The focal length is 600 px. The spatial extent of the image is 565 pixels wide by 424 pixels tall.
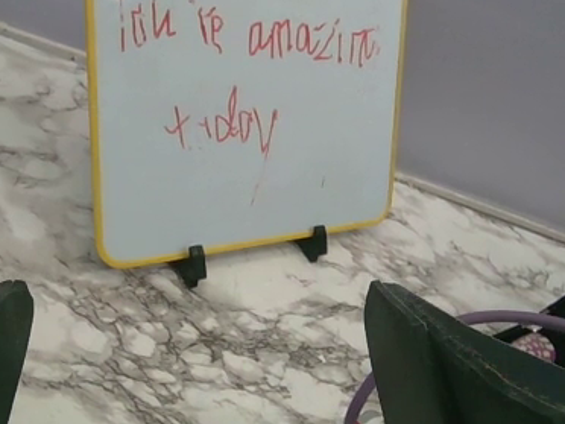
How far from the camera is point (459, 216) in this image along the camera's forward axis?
0.816 m

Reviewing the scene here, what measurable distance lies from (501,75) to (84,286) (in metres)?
0.532

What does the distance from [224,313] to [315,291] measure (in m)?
0.111

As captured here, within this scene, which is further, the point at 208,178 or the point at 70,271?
the point at 208,178

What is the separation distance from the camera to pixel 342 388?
552 mm

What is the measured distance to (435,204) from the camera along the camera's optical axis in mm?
811

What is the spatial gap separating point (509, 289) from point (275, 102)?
1.289 feet

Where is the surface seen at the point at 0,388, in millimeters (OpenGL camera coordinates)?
(-61, -38, -122)

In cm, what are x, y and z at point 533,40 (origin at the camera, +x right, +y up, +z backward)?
(27.8, 19.1, -69.3)

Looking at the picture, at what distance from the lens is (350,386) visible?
0.555 m

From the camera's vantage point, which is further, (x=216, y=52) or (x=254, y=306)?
(x=254, y=306)

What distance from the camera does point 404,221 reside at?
2.494ft

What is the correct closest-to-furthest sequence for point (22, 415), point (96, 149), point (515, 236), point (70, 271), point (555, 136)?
point (22, 415) → point (96, 149) → point (70, 271) → point (555, 136) → point (515, 236)

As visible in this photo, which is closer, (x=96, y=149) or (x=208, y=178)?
(x=96, y=149)

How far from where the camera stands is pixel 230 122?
54.3 centimetres

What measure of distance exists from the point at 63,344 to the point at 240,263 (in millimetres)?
199

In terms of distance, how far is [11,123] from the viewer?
590 mm

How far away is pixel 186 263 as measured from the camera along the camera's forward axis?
544 millimetres

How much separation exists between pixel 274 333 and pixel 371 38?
1.030 feet

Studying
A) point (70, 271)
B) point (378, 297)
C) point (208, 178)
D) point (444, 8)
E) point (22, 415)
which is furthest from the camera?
point (444, 8)

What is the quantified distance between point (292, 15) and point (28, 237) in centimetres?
31.6

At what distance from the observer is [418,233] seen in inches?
29.68

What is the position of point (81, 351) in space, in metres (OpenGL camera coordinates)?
(-0.162, -0.112, -0.463)
